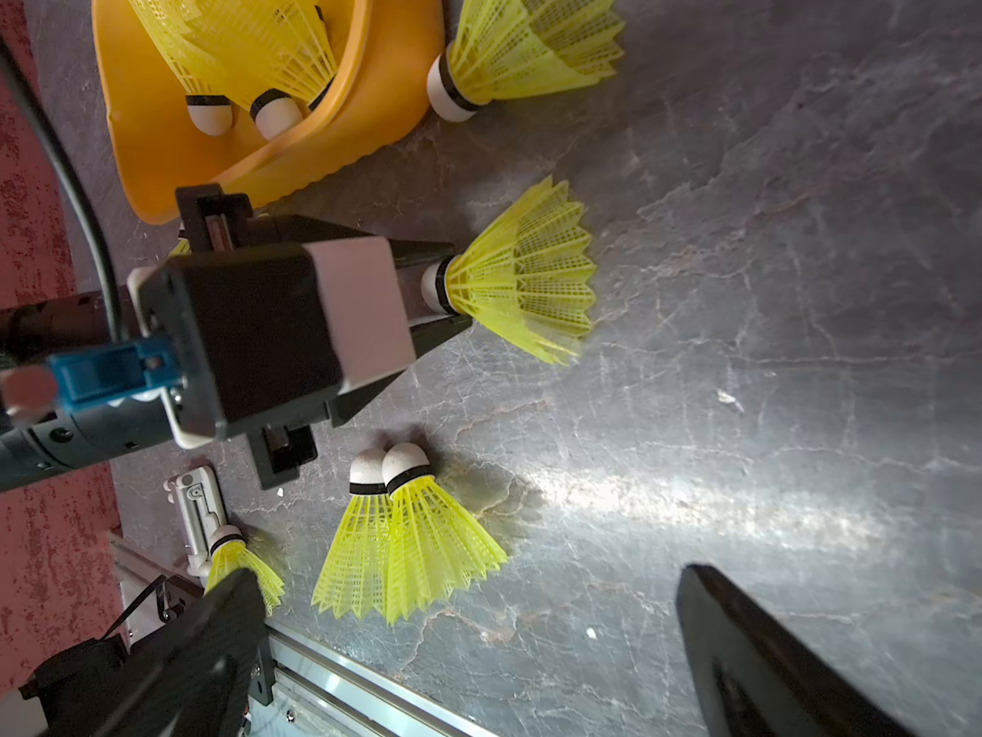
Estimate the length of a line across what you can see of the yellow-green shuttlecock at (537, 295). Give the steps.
Real size ≈ 6.4 cm
Edges: (486, 229), (579, 349)
Size in pixels = √((579 - 486)² + (349 - 229)²) = 152 px
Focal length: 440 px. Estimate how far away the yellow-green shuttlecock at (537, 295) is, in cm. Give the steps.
Distance = focal length · real size / size in pixels = 440 · 6.4 / 152 = 18.5 cm
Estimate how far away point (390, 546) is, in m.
0.225
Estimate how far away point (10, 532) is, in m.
0.554
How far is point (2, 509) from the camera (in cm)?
55.0
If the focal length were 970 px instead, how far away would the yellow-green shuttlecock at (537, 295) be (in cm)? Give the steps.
Distance = focal length · real size / size in pixels = 970 · 6.4 / 152 = 40.8 cm
